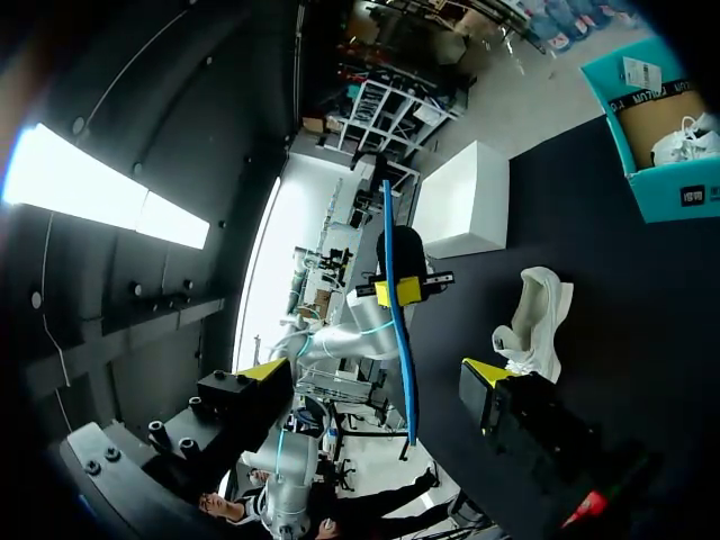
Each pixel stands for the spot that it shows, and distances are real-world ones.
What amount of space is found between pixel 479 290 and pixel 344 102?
3.709m

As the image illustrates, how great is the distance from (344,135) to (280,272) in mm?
3245

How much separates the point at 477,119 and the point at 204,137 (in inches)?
144.60

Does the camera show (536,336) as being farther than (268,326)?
No

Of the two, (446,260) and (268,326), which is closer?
(446,260)

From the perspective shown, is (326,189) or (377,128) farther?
(326,189)

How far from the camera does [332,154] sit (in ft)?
15.414

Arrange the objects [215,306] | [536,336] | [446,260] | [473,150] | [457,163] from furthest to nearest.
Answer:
[215,306]
[446,260]
[457,163]
[473,150]
[536,336]

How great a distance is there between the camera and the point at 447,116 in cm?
272.9

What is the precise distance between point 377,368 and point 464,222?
1071 mm

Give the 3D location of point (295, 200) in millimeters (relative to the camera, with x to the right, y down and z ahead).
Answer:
(-1756, -1638, 4696)

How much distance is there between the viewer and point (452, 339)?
71.6 cm

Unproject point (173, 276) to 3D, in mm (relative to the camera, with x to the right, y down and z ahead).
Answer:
(-3110, -11, 2629)

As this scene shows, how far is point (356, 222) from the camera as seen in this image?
4117 millimetres

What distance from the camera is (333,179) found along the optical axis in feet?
15.885

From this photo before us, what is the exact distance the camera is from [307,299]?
458.4 centimetres

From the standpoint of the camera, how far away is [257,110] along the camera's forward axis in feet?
10.590

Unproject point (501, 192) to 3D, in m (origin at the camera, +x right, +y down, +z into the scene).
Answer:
(0.357, -0.242, 0.583)

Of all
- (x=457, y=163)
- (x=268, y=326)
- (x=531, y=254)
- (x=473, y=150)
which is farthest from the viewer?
(x=268, y=326)

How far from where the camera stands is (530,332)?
0.402m

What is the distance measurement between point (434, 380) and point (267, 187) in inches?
200.82

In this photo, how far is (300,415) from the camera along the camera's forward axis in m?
2.931

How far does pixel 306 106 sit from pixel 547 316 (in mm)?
5267
